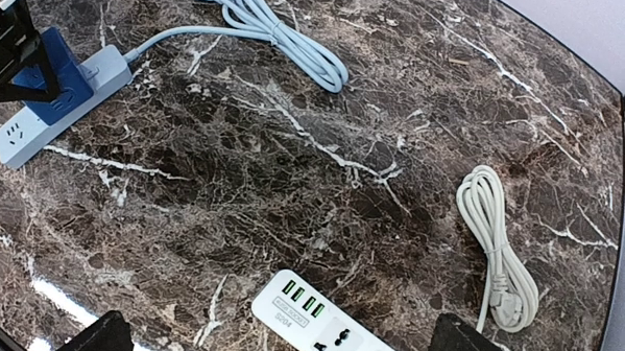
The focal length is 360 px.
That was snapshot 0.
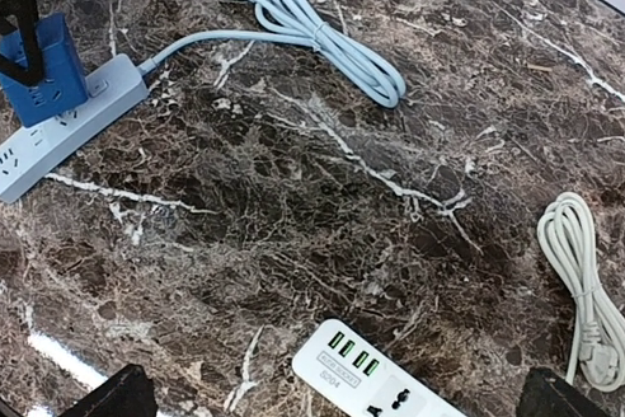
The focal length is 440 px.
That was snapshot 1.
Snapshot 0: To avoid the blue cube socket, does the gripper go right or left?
right
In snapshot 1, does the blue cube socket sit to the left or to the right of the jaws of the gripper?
left
